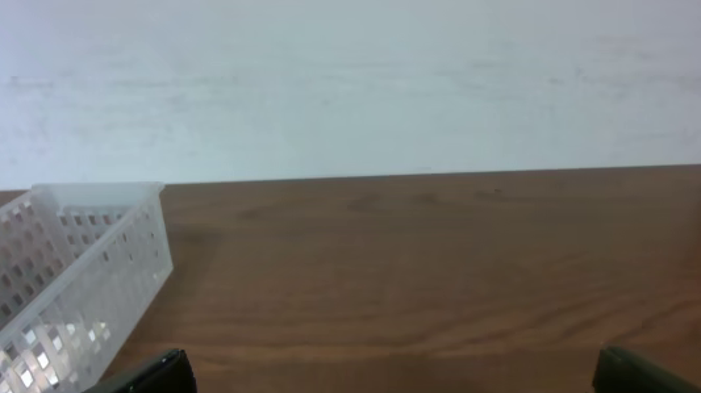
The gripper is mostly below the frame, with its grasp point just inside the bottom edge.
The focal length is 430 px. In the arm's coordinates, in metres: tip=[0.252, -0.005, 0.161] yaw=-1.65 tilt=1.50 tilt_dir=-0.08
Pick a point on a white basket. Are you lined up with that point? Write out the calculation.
White basket: at (71, 226)
Where the gripper would land if lowered vertically: below the image
Error right in the image ≈ -0.298 m
Error up in the image ≈ 0.279 m
Image right, in the arm's axes = (cos(yaw), sin(yaw)) = (cos(-1.65), sin(-1.65)) = (-0.079, -0.997)
Image up, in the arm's axes = (-sin(yaw), cos(yaw)) = (0.997, -0.079)
Move = error right × image right + error up × image up = -0.298 × (-0.079, -0.997) + 0.279 × (0.997, -0.079) = (0.302, 0.275) m
Target = tip + move = (0.252, -0.005) + (0.302, 0.275) = (0.554, 0.270) m
Distance to move = √(0.302² + 0.275²) = 0.408 m
Lined up (within 0.02 m)? 0.408 ≥ 0.02, so no
